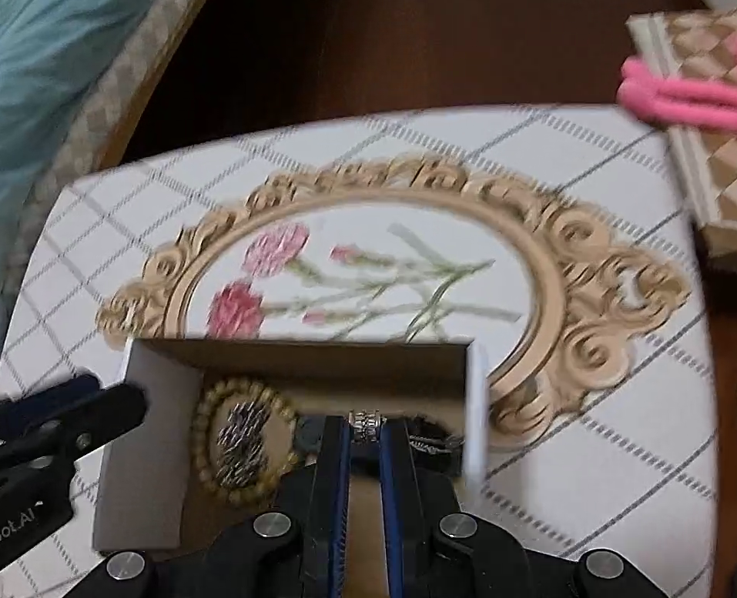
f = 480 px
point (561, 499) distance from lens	21 cm
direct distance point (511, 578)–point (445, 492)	3 cm
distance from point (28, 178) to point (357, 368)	45 cm
